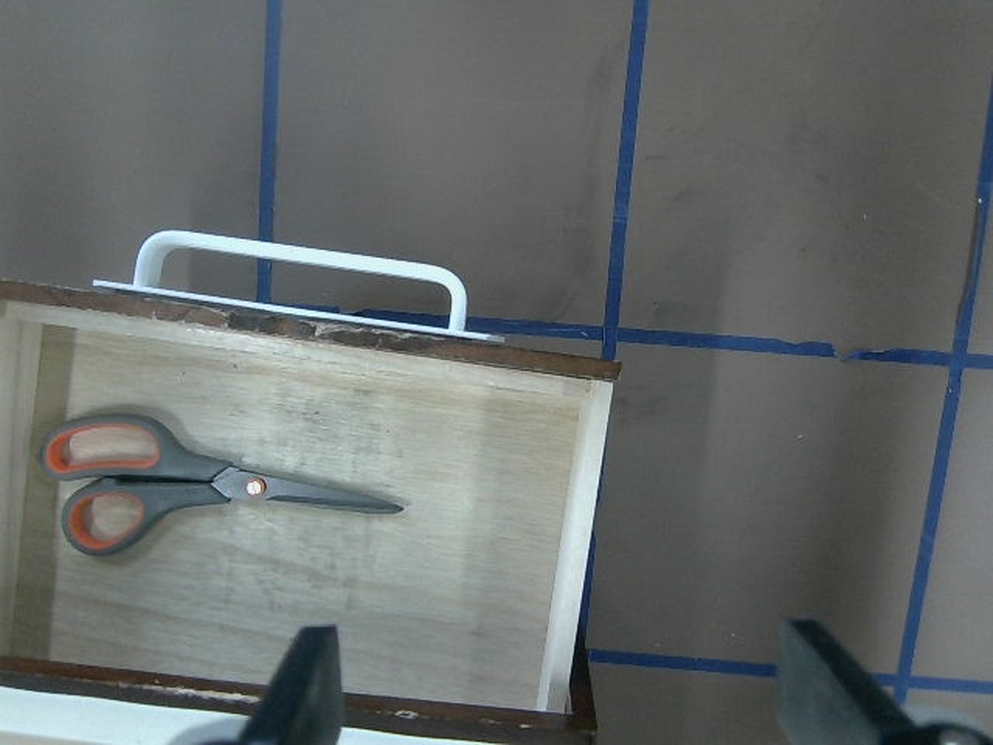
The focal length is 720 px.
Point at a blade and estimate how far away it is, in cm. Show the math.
Position in the image: (239, 485)
Edge pixels: (213, 481), (380, 499)
Size in pixels = sqrt((380 - 213)^2 + (499 - 481)^2) = 168 px
Physical size: about 8.9 cm
Distance from the camera = focal length * physical size / size in pixels = 720 * 8.9 / 168 = 38.1 cm
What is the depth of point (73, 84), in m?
0.49
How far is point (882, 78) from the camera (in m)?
0.47
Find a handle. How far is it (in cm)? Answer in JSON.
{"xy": [160, 244], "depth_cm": 35.3}
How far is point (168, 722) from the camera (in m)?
0.31
